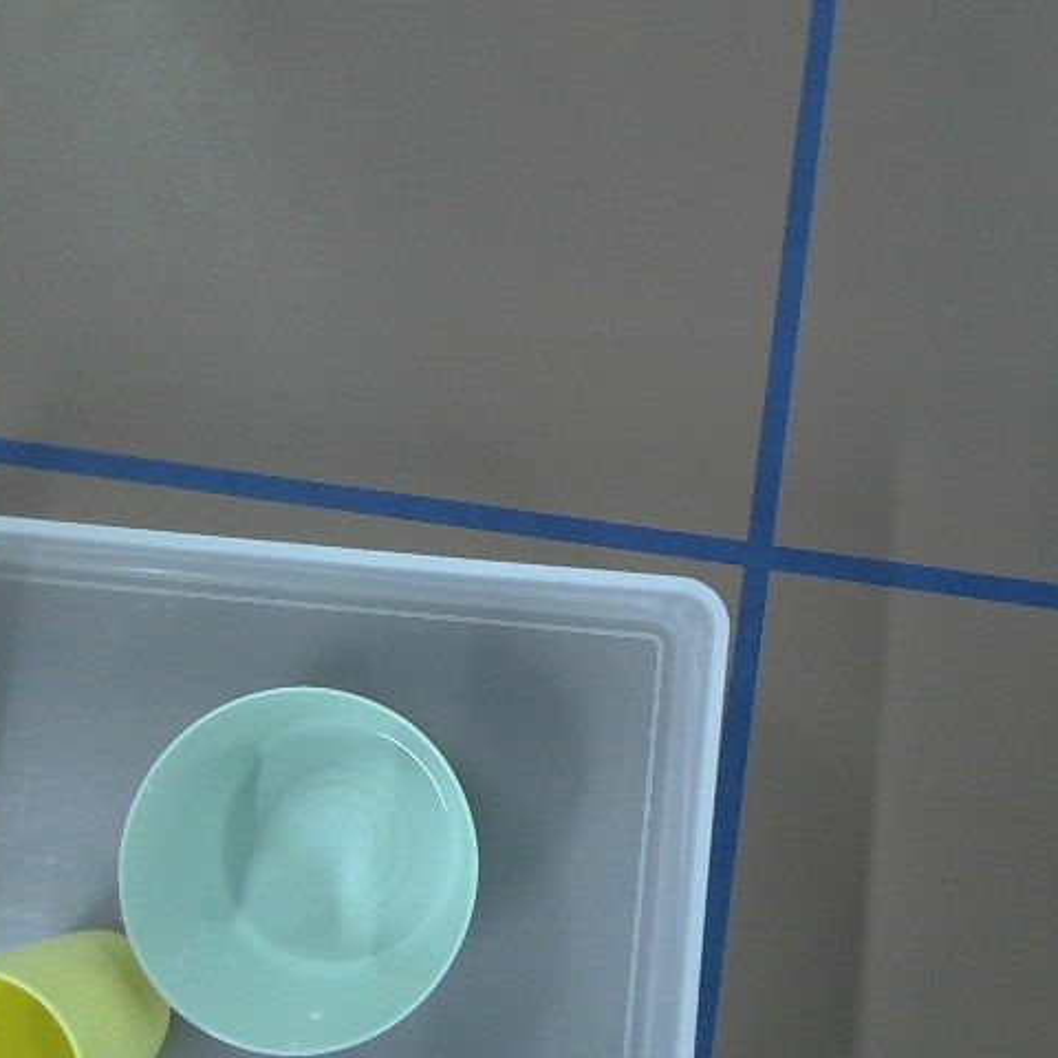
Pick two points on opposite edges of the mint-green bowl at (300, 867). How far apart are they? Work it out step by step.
Physical size ≈ 11.8 cm
Edge pixels: (120, 872), (477, 872)
Size in pixels = 477 - 120 = 357 px
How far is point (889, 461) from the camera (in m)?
0.405
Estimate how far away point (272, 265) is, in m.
0.409
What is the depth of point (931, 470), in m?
0.405
